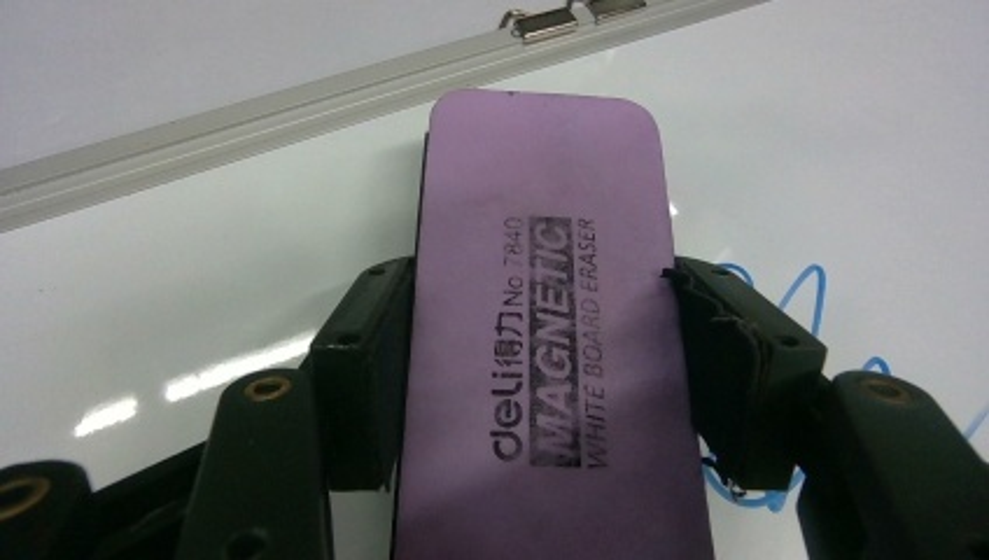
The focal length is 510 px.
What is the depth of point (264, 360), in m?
0.113
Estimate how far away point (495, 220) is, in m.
0.089
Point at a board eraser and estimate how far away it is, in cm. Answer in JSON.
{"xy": [551, 453], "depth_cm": 7.5}
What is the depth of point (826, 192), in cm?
14.1
